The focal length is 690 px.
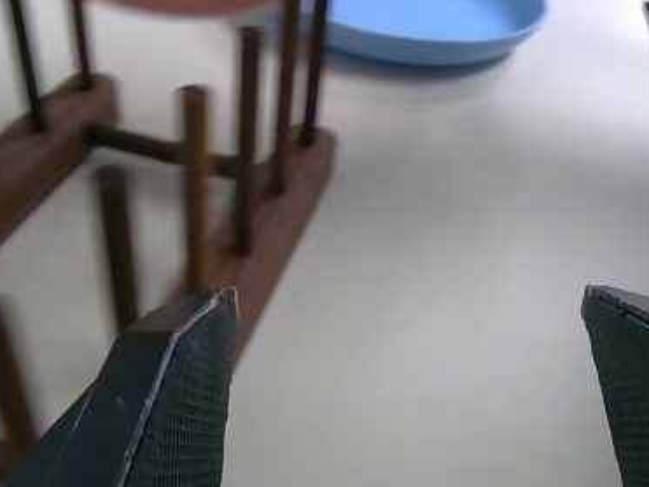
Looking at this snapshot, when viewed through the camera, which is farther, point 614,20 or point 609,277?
point 614,20

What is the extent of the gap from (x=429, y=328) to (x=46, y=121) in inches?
6.58

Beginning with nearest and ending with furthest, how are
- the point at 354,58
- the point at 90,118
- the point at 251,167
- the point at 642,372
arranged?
the point at 642,372 < the point at 251,167 < the point at 90,118 < the point at 354,58

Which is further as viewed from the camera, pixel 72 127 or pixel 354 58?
pixel 354 58

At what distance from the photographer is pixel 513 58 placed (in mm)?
410

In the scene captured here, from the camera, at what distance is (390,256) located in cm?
25.6

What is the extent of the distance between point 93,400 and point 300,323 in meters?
0.157

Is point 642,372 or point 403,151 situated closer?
point 642,372

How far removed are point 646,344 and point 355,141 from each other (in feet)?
0.799

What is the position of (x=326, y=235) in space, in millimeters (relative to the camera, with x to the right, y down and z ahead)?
(1, -3, 262)

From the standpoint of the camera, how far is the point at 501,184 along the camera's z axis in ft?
0.991

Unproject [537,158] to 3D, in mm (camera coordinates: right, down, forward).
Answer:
(101, -40, 324)

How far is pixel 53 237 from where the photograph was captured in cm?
24.9

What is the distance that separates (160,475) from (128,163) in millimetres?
233

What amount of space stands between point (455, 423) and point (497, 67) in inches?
10.13

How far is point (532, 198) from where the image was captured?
296 millimetres

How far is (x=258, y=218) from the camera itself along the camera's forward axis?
0.242m

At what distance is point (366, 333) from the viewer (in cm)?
22.5

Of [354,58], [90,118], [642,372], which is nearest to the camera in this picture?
[642,372]

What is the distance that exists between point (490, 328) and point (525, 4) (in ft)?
0.963

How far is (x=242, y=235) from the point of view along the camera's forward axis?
0.744 feet

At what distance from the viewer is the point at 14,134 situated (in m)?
0.271

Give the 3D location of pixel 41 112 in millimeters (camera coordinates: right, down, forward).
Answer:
(-107, -49, 265)
